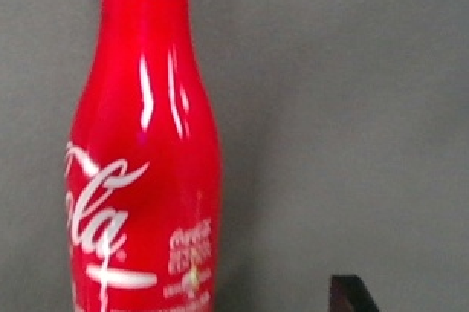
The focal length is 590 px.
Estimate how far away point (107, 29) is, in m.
0.170
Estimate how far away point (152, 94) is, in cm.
16.3
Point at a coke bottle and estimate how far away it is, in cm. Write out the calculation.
Location: (144, 152)
Edge pixels: (66, 183), (219, 183)
Span in pixels = 219 - 66 = 153 px
Physical span ≈ 4.5 cm
Depth = focal length · physical span / span in pixels = 590 · 4.5 / 153 = 17.4 cm
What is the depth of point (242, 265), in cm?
23.7
